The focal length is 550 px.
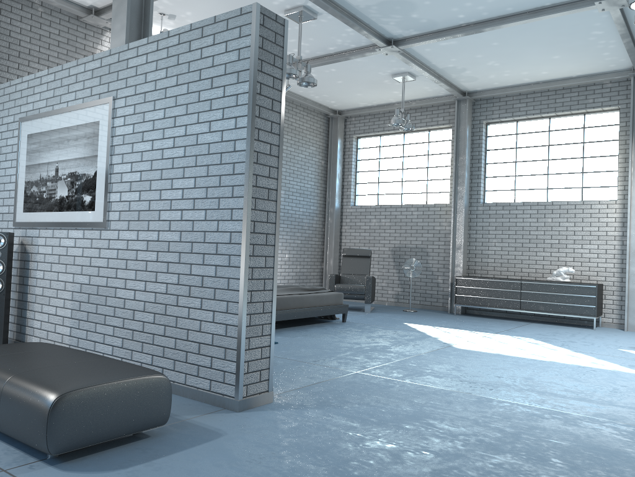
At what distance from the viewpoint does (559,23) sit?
22.8ft

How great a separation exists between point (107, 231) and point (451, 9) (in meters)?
4.90

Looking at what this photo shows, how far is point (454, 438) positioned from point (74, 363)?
2068 mm

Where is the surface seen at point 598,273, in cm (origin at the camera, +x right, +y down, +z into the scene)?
(449, 56, 877)

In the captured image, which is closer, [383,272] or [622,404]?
[622,404]

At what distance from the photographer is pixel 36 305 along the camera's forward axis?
4.79 metres

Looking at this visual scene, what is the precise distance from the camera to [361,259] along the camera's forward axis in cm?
1016

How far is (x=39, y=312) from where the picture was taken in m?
4.76

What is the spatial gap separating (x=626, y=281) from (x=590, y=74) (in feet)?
10.8

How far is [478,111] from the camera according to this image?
10066 mm

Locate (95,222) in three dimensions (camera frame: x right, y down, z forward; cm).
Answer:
(-172, -12, 428)

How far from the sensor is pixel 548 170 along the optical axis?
9.47 m

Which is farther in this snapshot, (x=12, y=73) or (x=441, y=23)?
(x=441, y=23)

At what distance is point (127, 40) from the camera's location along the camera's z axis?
426 cm

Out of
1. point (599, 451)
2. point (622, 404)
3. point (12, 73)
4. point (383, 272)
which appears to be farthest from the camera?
point (383, 272)

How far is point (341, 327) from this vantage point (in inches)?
289

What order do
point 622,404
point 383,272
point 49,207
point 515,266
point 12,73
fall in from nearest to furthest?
point 622,404, point 49,207, point 12,73, point 515,266, point 383,272

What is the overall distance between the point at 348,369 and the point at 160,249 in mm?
1900

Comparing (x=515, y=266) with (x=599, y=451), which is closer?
(x=599, y=451)

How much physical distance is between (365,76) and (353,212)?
3158 millimetres

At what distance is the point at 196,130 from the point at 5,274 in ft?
7.72

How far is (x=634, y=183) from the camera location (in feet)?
27.4

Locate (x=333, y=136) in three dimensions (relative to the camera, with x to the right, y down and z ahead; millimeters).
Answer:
(349, -2156, 11696)
